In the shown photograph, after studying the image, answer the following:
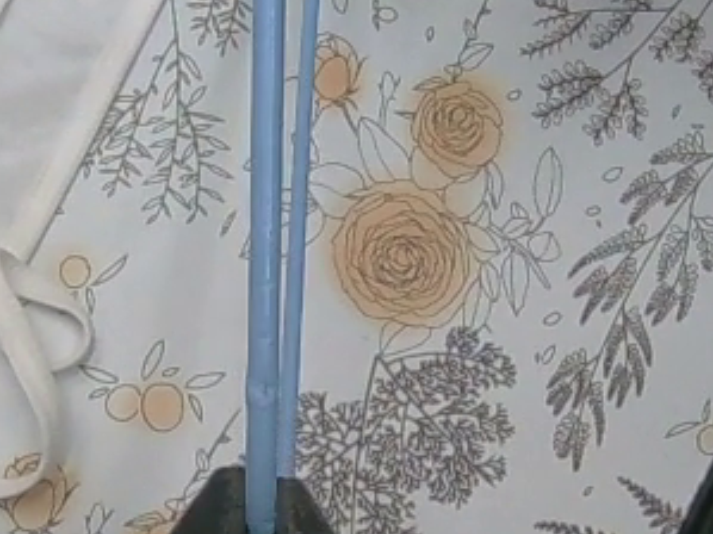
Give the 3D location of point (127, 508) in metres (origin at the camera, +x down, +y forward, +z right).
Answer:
(0.062, 0.230, -0.058)

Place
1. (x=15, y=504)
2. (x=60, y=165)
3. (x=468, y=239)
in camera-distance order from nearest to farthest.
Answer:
1. (x=15, y=504)
2. (x=60, y=165)
3. (x=468, y=239)

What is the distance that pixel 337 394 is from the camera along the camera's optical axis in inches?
9.86

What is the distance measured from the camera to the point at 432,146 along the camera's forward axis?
0.273 meters

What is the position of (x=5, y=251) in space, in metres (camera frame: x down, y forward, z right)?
(-0.004, 0.237, -0.091)

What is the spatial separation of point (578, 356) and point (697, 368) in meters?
0.037

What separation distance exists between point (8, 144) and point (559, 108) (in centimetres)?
15.6

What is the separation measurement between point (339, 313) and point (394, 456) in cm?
4.1

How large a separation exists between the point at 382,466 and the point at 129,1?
5.67 inches

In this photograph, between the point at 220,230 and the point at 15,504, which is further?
the point at 220,230

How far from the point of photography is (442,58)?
0.918 feet

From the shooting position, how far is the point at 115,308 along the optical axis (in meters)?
0.241

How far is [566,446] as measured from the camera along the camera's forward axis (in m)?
0.263

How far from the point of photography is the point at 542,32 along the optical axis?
28.9 cm

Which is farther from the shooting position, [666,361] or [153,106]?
[666,361]

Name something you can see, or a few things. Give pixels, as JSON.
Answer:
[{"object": "wires", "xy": [275, 160]}]

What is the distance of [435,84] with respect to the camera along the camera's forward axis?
0.277m

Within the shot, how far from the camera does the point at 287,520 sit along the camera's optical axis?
0.113 metres
